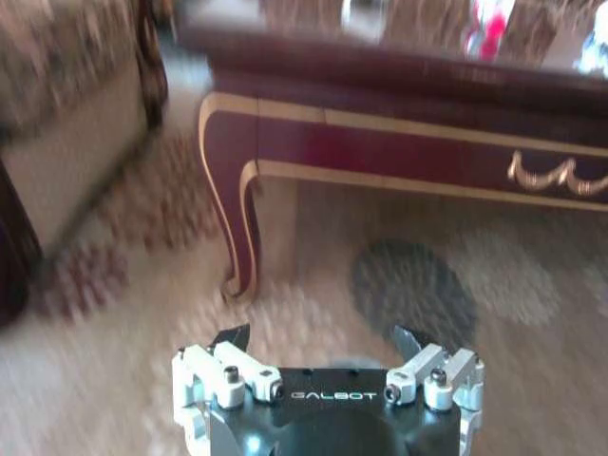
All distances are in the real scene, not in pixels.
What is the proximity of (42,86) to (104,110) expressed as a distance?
0.280 metres

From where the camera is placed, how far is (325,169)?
2.027 feet

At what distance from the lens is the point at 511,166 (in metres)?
0.613

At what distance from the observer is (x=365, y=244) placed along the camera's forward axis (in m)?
1.017

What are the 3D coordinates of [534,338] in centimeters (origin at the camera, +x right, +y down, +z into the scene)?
(62.9, 22.9, 85.0)

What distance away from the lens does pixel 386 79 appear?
0.510 metres

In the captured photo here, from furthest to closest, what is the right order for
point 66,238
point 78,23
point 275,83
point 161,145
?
point 161,145 → point 66,238 → point 78,23 → point 275,83

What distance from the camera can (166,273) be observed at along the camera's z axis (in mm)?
861

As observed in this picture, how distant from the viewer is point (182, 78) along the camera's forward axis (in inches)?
65.64

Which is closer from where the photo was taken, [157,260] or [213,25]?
[213,25]

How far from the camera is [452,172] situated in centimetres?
62.0

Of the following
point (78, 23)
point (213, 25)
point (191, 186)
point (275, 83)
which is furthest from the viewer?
point (191, 186)

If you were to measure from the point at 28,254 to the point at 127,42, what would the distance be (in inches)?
22.81

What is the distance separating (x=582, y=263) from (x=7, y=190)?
1666 millimetres

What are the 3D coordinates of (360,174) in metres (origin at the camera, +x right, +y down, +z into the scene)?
(0.106, -0.084, 0.626)

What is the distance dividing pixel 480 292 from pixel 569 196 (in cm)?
34.8

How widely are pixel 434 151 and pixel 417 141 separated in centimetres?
4.1

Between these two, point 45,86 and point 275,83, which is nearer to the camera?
point 275,83

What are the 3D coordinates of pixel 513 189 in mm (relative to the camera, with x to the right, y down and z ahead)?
(429, -62, 640)

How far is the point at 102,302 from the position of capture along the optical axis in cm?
77.9

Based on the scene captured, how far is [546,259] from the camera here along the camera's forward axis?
1063 millimetres

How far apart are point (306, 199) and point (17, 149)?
2.557 feet
